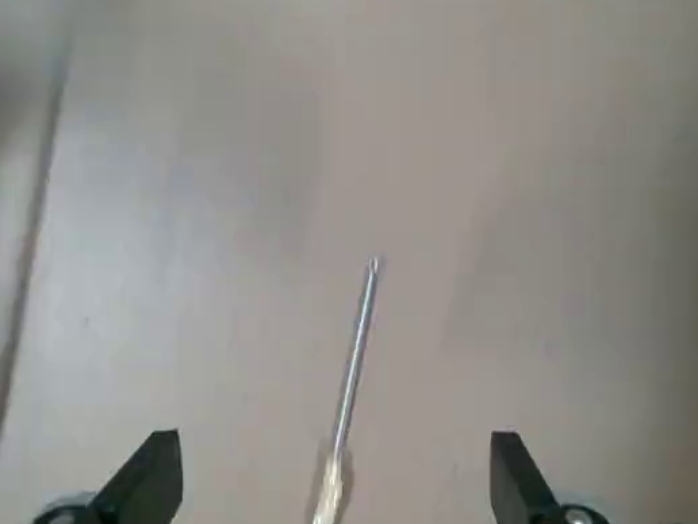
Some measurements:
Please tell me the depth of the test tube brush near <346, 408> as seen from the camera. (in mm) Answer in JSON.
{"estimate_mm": 273}
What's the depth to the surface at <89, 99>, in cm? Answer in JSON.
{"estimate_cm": 26.8}
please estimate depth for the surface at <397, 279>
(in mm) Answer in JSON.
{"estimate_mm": 262}
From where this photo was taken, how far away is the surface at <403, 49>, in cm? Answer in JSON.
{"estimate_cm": 24.9}
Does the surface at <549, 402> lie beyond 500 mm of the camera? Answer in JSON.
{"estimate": false}
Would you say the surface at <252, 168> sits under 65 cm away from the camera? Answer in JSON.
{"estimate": true}
